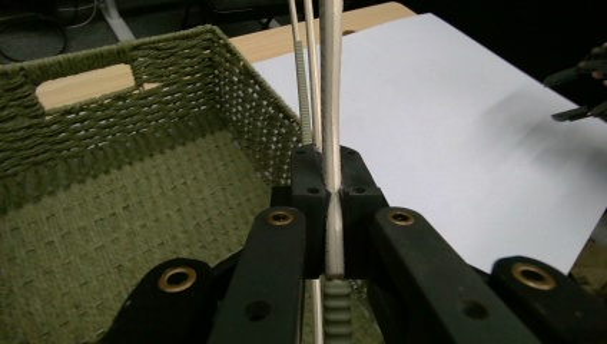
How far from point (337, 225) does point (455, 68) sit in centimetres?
64.1

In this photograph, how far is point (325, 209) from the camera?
0.09 metres

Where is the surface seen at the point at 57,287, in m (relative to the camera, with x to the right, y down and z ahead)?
(-0.206, 0.096, 0.258)

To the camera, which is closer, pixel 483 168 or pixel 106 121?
pixel 106 121

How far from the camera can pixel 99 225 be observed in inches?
11.56

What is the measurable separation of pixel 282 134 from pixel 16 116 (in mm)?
231

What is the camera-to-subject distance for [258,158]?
359mm

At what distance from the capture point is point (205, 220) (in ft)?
1.04

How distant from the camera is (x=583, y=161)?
51.8 centimetres

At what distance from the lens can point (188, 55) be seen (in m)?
0.33

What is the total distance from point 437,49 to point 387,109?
26.4 centimetres

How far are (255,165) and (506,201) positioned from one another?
0.34 metres

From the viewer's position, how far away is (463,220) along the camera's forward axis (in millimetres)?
390

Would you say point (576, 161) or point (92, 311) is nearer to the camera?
point (92, 311)

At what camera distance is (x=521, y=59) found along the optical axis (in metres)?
0.84

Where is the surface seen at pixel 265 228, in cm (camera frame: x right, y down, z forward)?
(-0.9, 1.3, 7.3)

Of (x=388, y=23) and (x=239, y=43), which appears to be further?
(x=388, y=23)
